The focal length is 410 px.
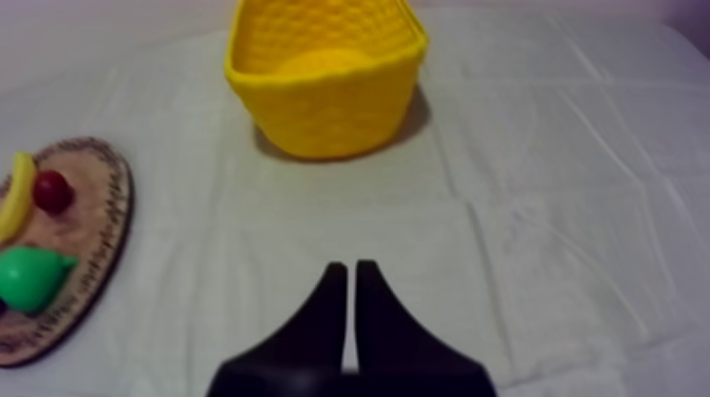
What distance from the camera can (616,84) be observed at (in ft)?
1.512

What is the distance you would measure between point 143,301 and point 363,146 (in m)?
0.248

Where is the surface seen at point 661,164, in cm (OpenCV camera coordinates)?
(33.0, -4.0, 37.2)

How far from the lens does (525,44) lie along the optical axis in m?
0.516

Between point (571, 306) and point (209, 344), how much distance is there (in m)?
0.283

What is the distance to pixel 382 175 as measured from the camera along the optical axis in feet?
1.246

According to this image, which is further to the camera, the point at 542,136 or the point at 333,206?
the point at 542,136

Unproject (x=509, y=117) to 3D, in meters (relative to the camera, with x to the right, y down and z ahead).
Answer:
(0.155, -0.089, 0.422)

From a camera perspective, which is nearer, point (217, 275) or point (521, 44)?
point (217, 275)

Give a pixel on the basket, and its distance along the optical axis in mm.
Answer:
(321,100), 327 mm

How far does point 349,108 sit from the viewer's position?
339 mm

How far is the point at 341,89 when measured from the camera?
1.051ft

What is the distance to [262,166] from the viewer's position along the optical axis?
39.7 centimetres

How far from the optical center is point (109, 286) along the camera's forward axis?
1.045 feet

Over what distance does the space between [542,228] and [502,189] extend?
0.053 meters

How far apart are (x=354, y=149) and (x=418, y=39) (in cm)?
11.9

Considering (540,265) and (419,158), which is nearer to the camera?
(540,265)

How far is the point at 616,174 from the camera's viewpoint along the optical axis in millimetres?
366
